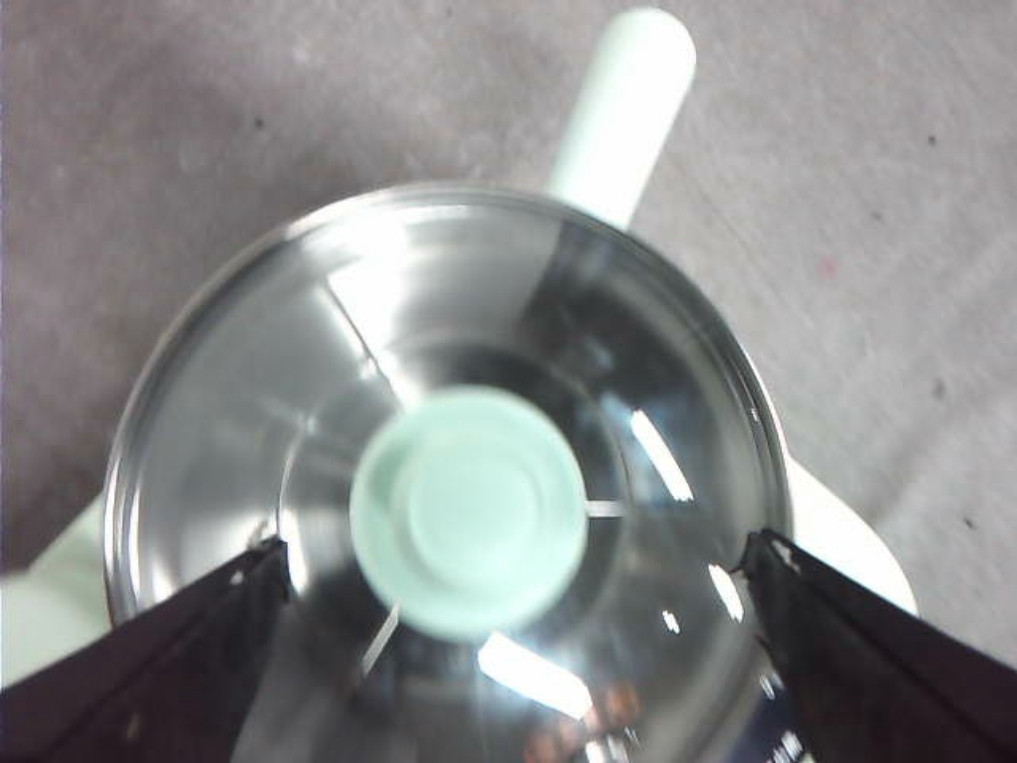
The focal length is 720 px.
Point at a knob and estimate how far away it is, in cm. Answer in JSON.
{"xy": [467, 512], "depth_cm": 12.7}
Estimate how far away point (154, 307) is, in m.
0.310
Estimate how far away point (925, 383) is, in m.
0.342
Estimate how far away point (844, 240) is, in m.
0.350
